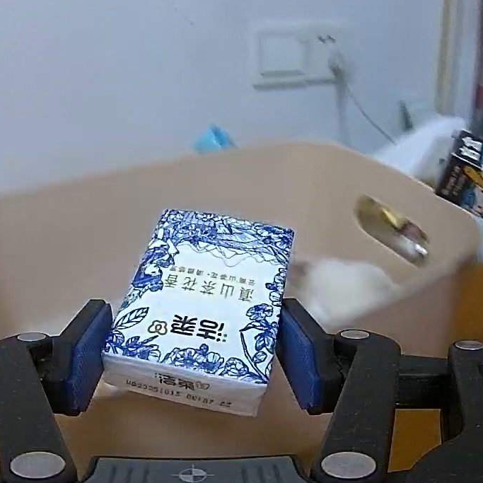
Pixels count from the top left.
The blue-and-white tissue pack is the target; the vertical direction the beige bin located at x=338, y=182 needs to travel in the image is down.
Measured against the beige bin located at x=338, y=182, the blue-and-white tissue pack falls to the left in the image.
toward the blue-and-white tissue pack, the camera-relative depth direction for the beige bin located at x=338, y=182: closer
